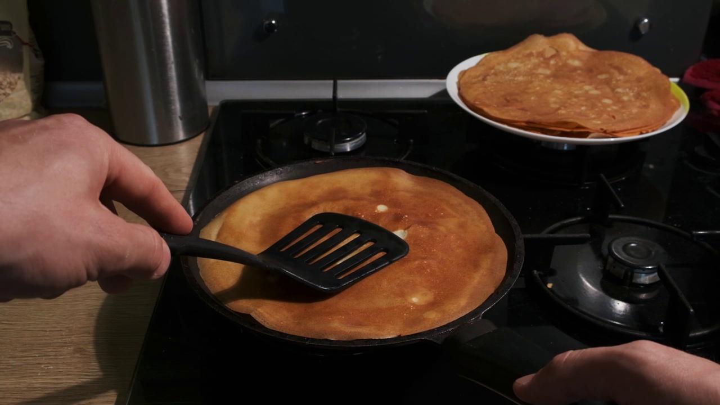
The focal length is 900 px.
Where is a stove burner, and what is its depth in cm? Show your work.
Location: (346, 139)
Edges: (256, 142), (423, 129)
Size in pixels = √((423 - 256)² + (142 - 129)²) = 168 px
Actual size ≈ 16.5 cm
Distance from the camera = focal length × actual size / size in pixels = 900 × 16.5 / 168 = 88.4 cm
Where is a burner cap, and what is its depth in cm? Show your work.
Location: (336, 129)
Edges: (304, 131), (364, 132)
Size in pixels = √((364 - 304)² + (132 - 131)²) = 60 px
Actual size ≈ 5.8 cm
Distance from the camera = focal length × actual size / size in pixels = 900 × 5.8 / 60 = 87.0 cm
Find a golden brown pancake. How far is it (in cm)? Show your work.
Location: (383, 295)
Edges: (198, 260), (507, 253)
Size in pixels = √((507 - 198)² + (260 - 253)²) = 309 px
Actual size ≈ 23.2 cm
Distance from the camera = focal length × actual size / size in pixels = 900 × 23.2 / 309 = 67.6 cm
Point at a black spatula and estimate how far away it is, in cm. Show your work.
Location: (309, 251)
Edges: (171, 251), (408, 249)
Size in pixels = √((408 - 171)² + (251 - 249)²) = 237 px
Actual size ≈ 17.3 cm
Distance from the camera = focal length × actual size / size in pixels = 900 × 17.3 / 237 = 65.7 cm
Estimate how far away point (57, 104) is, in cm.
99.0
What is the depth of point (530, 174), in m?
0.85
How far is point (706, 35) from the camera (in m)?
1.01
